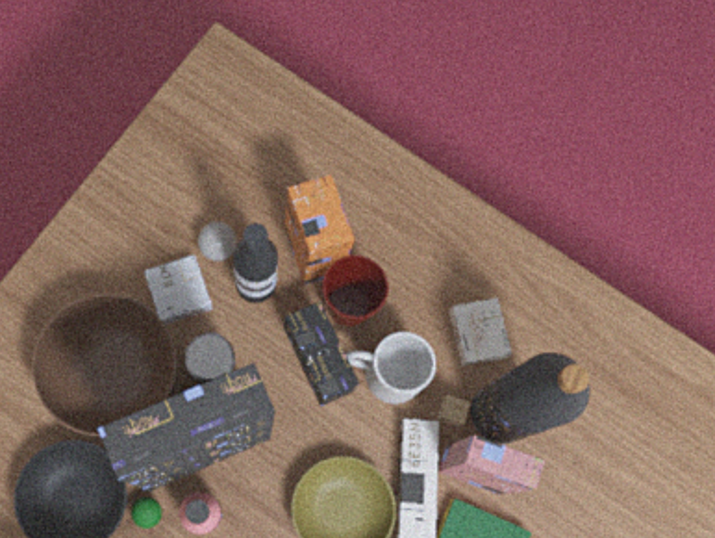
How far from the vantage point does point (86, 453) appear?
1.22 meters

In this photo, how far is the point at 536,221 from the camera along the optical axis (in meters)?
2.21

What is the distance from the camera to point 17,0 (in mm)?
2221

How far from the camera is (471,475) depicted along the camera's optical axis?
1.21m

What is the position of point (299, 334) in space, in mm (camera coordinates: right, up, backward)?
(-81, -91, -1248)

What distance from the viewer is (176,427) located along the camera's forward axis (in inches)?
37.56

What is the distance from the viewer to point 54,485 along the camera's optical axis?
1222 millimetres

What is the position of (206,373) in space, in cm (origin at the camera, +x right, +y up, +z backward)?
(-19.7, -13.7, -117.2)

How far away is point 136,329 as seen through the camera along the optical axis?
1.28 meters

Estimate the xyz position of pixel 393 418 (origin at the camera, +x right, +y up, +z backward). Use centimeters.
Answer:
(5.0, -21.4, -130.7)

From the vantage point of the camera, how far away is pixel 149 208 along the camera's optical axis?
4.439 ft

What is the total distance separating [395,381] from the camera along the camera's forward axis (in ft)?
4.32
